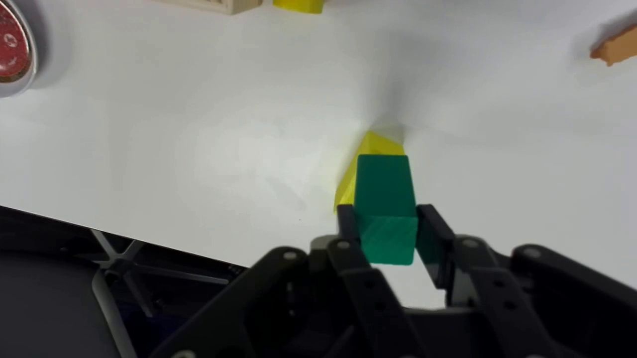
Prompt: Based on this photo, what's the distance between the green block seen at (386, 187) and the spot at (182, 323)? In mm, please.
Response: Approx. 1502mm.

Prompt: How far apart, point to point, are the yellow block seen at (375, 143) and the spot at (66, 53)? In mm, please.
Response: Approx. 226mm.

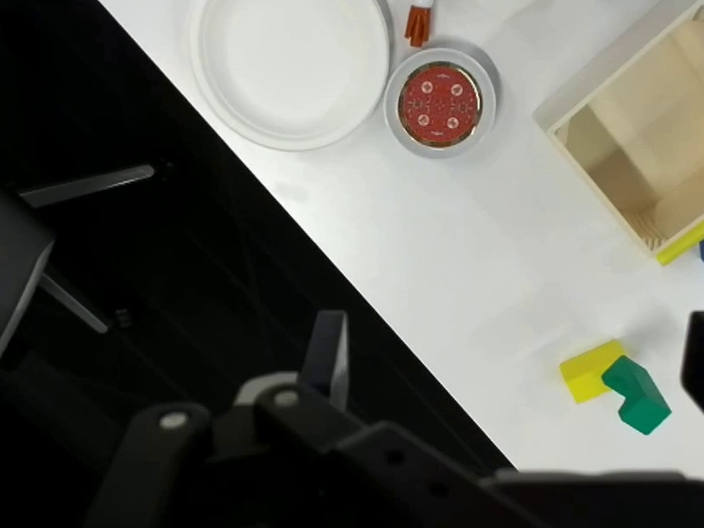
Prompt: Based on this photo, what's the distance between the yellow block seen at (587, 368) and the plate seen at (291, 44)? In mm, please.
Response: Approx. 375mm.

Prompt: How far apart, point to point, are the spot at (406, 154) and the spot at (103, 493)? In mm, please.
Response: Approx. 441mm.

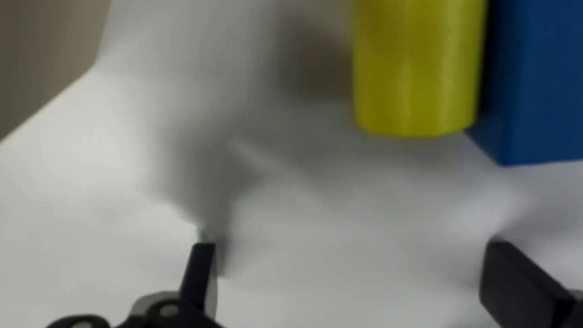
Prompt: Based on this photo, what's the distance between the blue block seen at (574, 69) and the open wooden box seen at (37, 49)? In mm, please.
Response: Approx. 104mm.

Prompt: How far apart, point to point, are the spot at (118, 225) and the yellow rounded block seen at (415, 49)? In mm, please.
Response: Approx. 103mm.

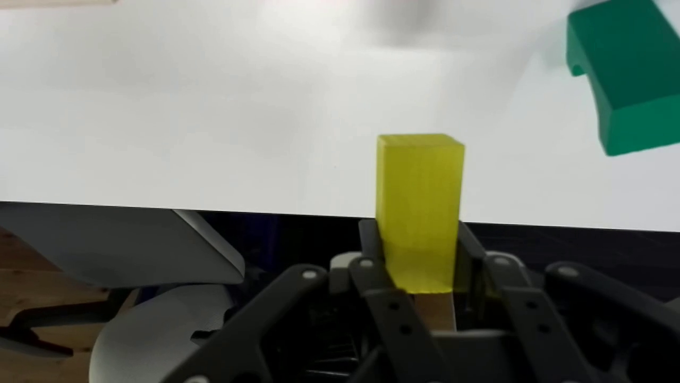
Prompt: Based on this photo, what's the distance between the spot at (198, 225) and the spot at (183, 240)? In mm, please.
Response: Approx. 54mm.

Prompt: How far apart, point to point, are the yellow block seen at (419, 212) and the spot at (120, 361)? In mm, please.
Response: Approx. 1159mm.

